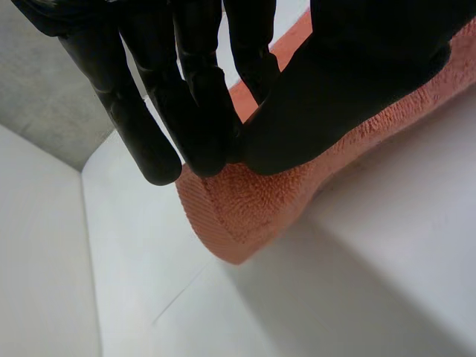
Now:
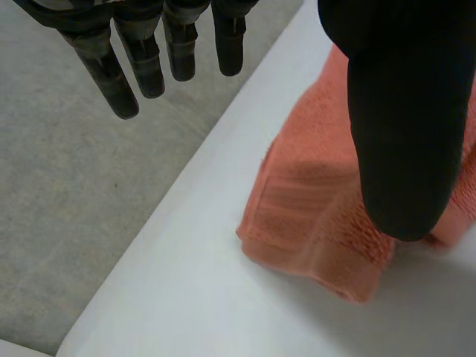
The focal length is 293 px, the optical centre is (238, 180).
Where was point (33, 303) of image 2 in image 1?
[62, 122]
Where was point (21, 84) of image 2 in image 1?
out of view
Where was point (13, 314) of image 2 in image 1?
[45, 128]
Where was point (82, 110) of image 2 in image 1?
out of view
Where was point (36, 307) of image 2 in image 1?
[64, 127]
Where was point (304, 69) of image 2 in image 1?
out of view
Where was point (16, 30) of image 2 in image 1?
out of view
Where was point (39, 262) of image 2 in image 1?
[69, 86]
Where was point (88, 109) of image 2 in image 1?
out of view
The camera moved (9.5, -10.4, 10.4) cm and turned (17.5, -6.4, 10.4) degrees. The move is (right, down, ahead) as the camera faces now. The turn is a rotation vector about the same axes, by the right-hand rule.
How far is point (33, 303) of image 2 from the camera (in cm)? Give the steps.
Match in image 1: (62, 122)
Lens distortion: small
With the camera's turn undone = (62, 122) rotated by (-17.5, 6.4, -10.4) degrees = (104, 241)
Shift in x = 104 - 33 = 71 px
Pixels from centre = 104 - 238 = -134 px
Depth = (focal length * move right - pixels from centre * move ahead) / shift = (293 * 9.5 - (-134) * 10.4) / 71 = (2783.5 - (-1393.6)) / 71 = 4177.1 / 71 = 58.8 cm
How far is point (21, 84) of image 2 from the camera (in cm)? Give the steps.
Match in image 1: out of view, so can't triangulate
Depth by eye ≈ 54.2 cm
